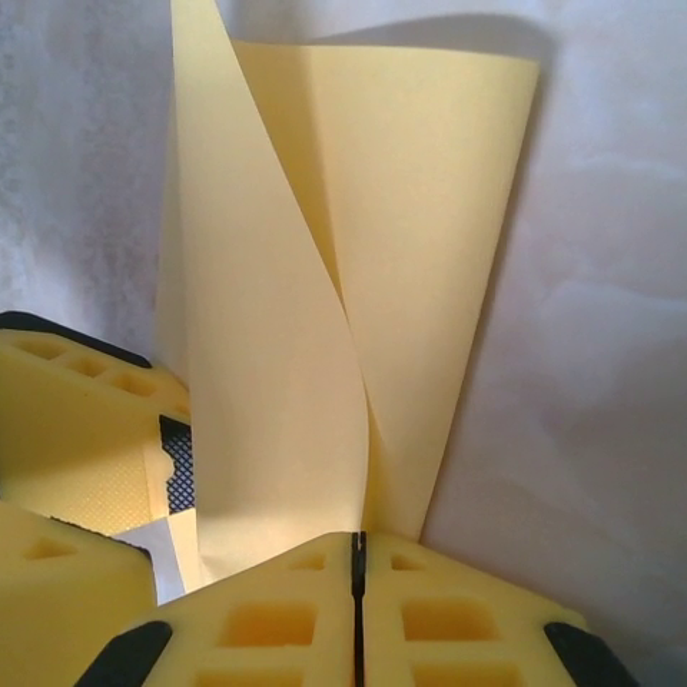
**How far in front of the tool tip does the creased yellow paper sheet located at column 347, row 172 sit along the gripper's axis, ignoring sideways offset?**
0.9 in

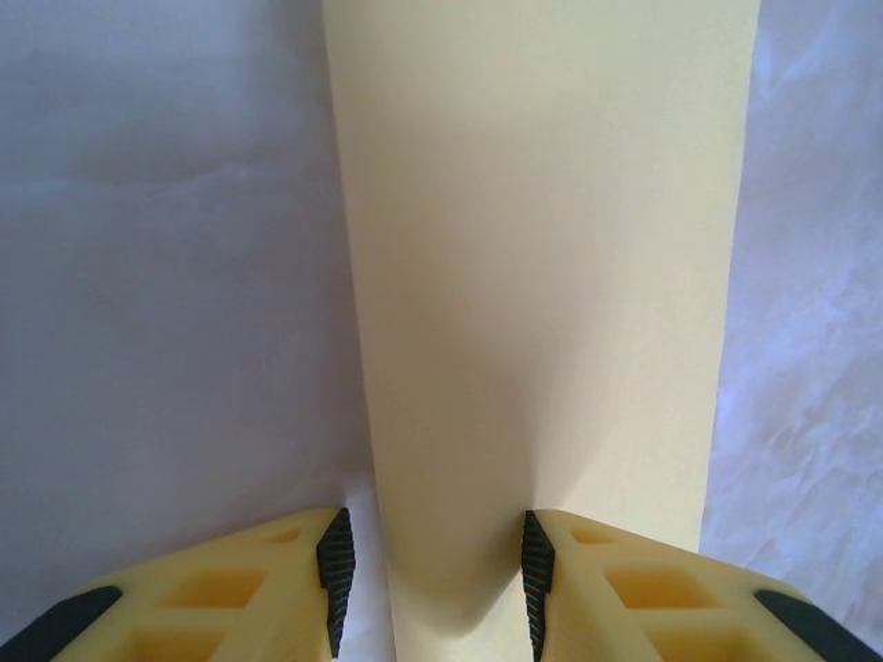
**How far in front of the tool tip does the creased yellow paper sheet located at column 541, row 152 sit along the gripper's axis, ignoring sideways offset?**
1.0 in

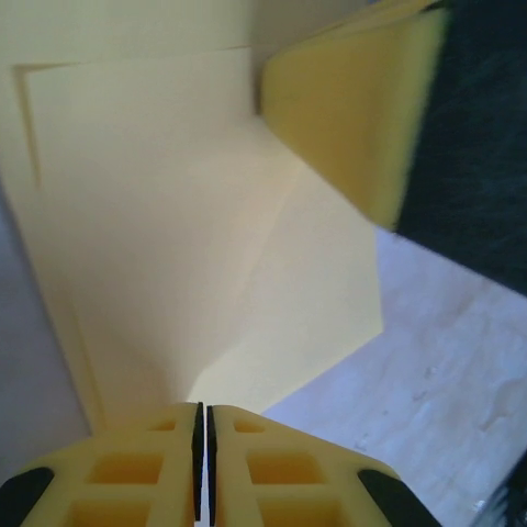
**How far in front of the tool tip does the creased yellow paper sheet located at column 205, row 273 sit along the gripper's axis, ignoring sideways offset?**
0.8 in

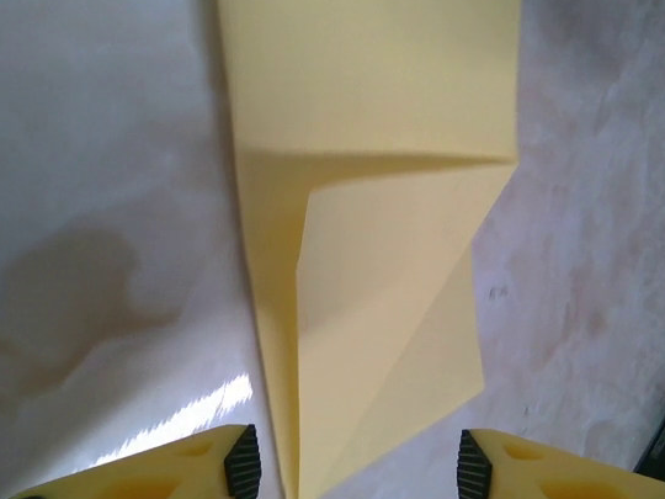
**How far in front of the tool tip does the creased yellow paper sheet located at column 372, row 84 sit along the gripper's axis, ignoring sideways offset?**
3.3 in

